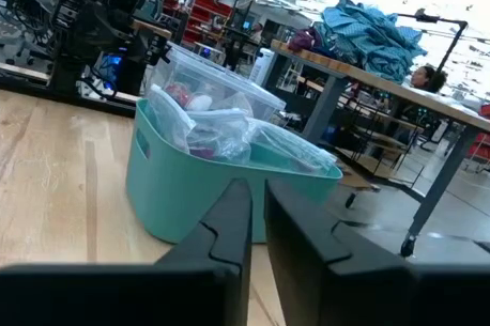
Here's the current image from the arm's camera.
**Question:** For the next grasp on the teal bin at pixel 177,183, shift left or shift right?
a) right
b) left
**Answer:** b

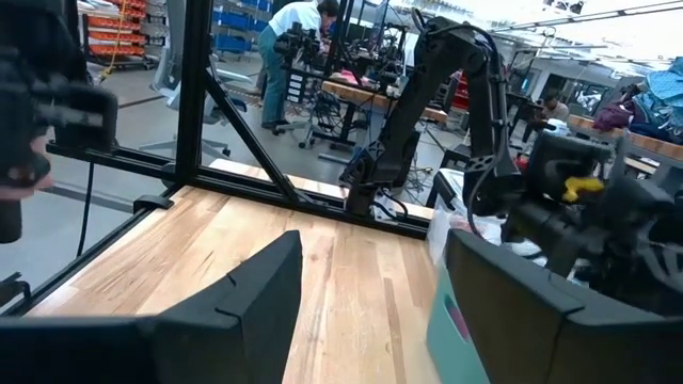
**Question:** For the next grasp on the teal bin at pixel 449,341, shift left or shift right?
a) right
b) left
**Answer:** a

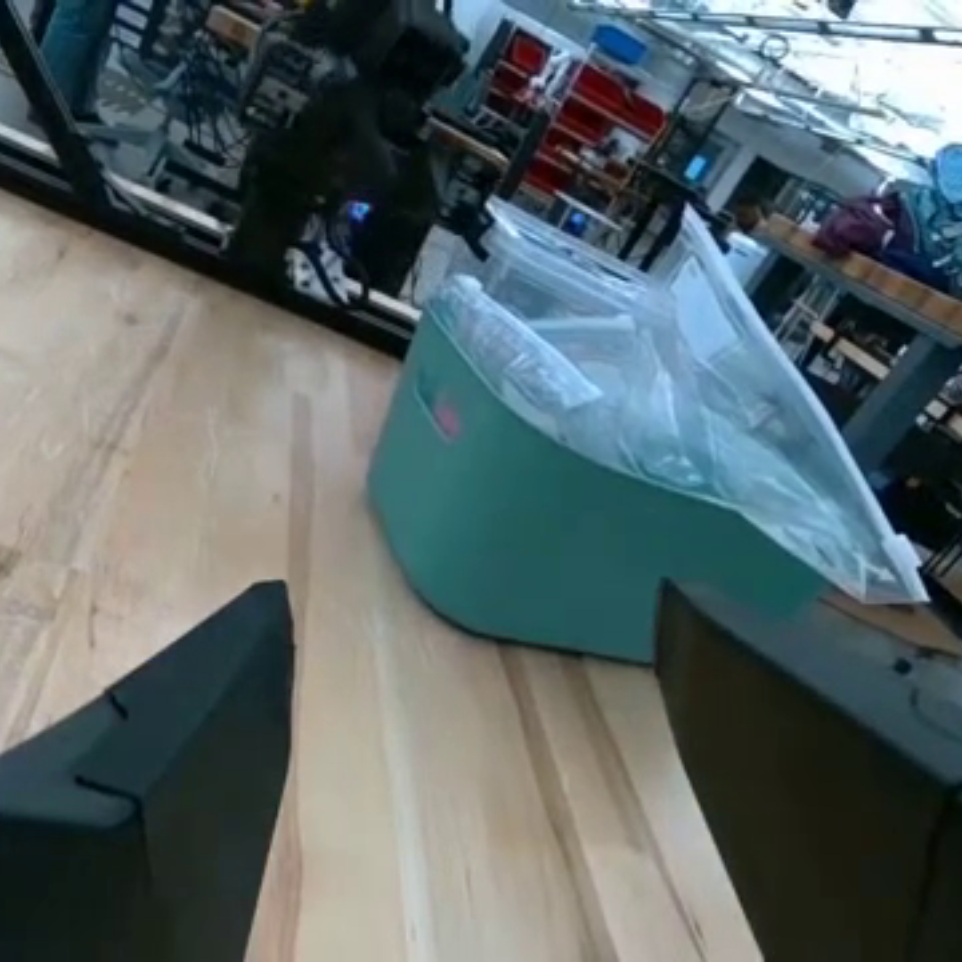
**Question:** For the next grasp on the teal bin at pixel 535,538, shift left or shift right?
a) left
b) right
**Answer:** b

